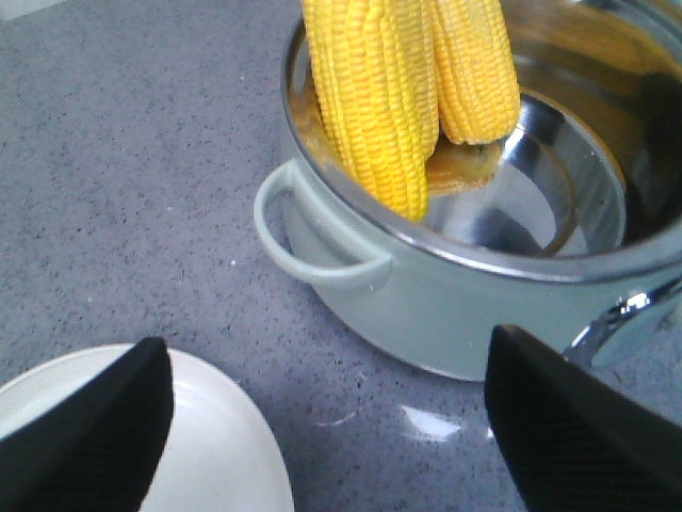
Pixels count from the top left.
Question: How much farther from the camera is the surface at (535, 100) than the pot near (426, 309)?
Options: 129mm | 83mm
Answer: 129mm

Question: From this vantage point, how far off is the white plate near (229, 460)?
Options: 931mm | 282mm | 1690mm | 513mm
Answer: 282mm

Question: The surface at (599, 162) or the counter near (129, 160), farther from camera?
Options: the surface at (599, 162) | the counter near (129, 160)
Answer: the counter near (129, 160)

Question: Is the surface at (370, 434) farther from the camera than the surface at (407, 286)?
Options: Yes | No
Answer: Yes

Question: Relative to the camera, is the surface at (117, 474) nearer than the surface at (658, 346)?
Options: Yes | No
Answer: Yes

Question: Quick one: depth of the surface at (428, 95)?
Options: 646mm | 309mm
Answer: 309mm

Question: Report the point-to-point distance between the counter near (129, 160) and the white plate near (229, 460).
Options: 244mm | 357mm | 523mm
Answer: 244mm

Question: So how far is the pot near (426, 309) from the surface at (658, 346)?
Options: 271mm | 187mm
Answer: 187mm

